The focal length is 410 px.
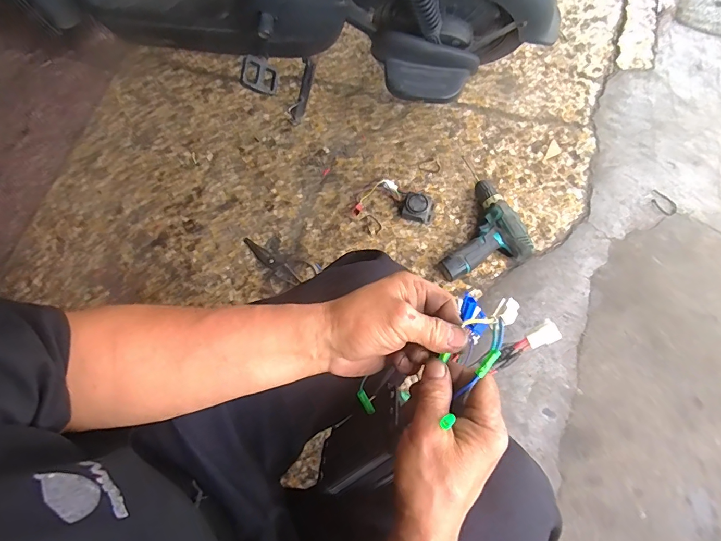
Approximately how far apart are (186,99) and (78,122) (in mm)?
260

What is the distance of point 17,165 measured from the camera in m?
0.96

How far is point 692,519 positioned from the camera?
0.75m

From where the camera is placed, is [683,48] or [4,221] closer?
[4,221]

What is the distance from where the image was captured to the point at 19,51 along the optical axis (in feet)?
3.43

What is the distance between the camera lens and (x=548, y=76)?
3.254ft

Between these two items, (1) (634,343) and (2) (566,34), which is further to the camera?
(2) (566,34)

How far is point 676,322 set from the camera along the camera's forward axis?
0.84 metres

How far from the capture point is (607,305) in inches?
33.00

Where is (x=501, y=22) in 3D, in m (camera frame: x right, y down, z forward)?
(0.277, -0.488, 0.799)

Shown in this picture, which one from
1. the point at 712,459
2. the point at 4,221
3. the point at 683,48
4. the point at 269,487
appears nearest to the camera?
the point at 269,487

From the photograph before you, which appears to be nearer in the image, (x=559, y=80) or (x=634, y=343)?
(x=634, y=343)

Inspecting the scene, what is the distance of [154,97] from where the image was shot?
3.291 ft

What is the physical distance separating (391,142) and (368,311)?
73.7cm

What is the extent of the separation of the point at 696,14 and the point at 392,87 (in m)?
0.90

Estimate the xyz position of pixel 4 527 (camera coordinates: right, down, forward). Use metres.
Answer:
(-0.158, 0.114, 0.180)

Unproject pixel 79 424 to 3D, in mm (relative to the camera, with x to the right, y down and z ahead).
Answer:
(-206, 113, 298)

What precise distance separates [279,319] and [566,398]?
0.68m

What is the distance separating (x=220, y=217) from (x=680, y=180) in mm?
1044

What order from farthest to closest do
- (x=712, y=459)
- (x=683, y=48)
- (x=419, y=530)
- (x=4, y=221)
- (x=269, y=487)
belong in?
(x=683, y=48), (x=4, y=221), (x=712, y=459), (x=269, y=487), (x=419, y=530)

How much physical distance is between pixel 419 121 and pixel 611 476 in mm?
825

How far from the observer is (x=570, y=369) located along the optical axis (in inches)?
30.76

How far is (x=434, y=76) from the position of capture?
81.4 cm
